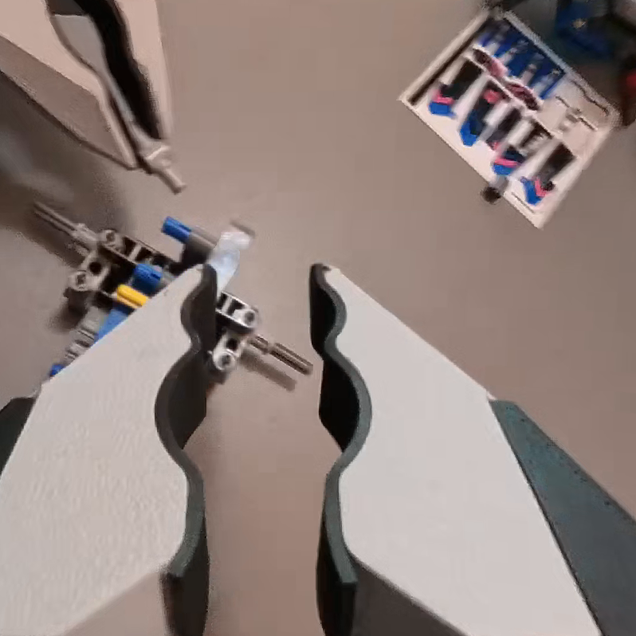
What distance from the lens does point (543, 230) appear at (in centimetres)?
28.0

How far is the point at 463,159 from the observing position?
0.277 metres

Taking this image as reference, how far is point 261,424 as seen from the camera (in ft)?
0.698

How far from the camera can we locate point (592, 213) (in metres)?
0.293

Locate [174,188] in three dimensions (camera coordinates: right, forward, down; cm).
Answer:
(-4.4, 18.6, -3.8)

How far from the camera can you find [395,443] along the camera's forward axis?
8.7 centimetres

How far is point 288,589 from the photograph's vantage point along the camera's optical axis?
0.656ft

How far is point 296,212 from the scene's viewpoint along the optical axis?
241mm

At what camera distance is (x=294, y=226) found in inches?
9.42

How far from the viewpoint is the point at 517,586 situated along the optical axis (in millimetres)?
70
